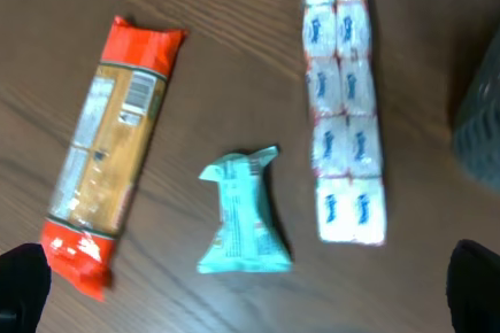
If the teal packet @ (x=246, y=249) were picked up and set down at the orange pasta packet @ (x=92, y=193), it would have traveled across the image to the left.
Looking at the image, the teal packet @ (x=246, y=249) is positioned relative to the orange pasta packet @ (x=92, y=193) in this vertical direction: down.
